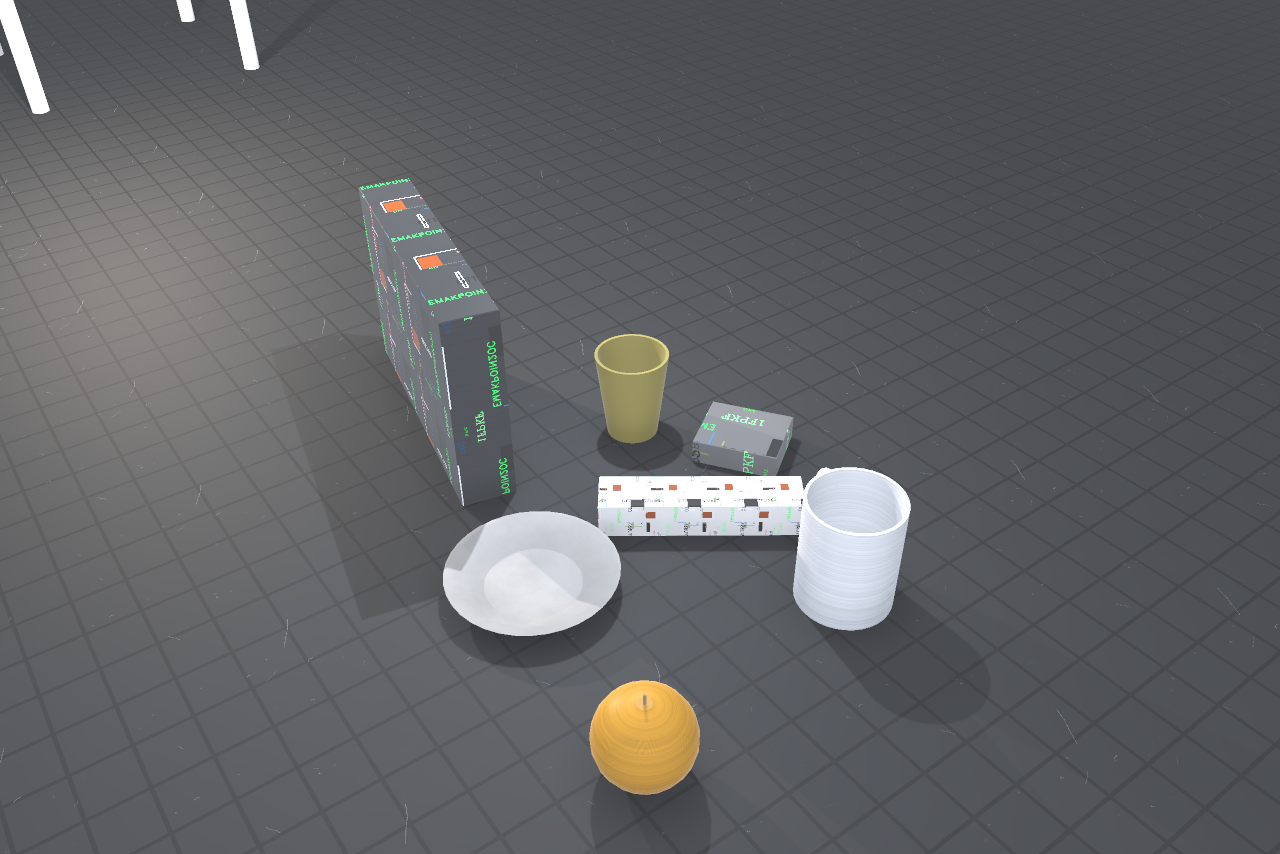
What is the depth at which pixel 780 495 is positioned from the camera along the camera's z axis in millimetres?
1025

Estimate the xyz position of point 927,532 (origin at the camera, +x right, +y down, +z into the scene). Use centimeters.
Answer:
(27.2, 10.0, 103.8)

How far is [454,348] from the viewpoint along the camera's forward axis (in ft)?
3.171

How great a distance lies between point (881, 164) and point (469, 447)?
38.51 inches

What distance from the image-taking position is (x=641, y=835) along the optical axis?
0.783 metres

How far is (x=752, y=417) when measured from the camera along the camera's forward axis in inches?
44.95

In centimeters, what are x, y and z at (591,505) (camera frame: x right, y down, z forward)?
(-4.7, 7.7, 107.1)

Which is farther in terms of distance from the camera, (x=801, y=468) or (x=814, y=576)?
(x=801, y=468)

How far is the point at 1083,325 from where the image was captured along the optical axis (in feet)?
4.383

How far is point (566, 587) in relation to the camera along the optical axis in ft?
3.202

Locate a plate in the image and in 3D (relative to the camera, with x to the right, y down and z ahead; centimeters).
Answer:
[531, 573], at (-9.8, 13.2, 99.0)

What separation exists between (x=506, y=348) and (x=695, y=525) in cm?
39.1

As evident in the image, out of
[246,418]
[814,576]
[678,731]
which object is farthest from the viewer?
[246,418]

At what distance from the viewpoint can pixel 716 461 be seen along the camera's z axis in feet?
3.658

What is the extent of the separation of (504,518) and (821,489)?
296 millimetres

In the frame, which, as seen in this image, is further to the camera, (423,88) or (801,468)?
(423,88)

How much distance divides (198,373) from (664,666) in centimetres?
68.5

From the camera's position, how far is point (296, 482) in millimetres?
1102
